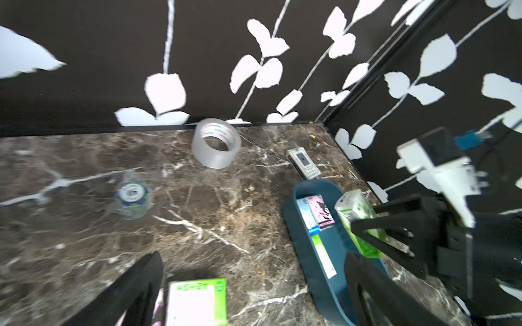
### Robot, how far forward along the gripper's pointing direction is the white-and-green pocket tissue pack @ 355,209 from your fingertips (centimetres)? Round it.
Approx. 12 centimetres.

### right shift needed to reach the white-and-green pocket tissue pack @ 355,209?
Yes.

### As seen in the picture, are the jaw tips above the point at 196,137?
No.

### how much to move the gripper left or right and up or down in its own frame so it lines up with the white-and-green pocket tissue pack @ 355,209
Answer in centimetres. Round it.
Right: 13 centimetres, down: 8 centimetres.

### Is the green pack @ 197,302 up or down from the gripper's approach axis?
Down.

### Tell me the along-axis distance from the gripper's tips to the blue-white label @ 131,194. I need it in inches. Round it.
Approx. 5 inches.

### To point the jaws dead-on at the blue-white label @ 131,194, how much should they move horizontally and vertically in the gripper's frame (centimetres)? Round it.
Left: 17 centimetres, down: 7 centimetres.

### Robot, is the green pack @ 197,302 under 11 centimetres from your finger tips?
No.

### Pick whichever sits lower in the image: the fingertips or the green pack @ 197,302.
The green pack @ 197,302.

